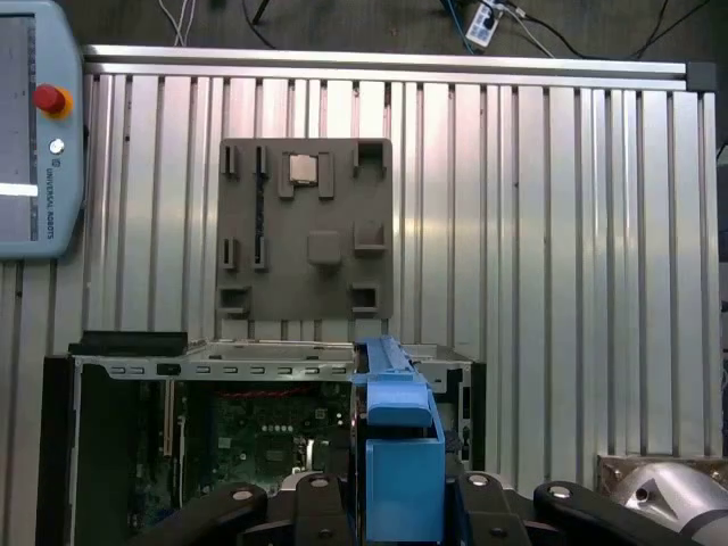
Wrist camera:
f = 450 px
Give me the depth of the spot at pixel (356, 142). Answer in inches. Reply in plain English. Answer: Around 20.0 inches.
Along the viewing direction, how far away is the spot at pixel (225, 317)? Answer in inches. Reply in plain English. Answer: The camera is 21.1 inches from the spot at pixel (225, 317).
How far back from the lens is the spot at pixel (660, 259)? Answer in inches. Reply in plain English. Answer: Somewhere near 21.9 inches.
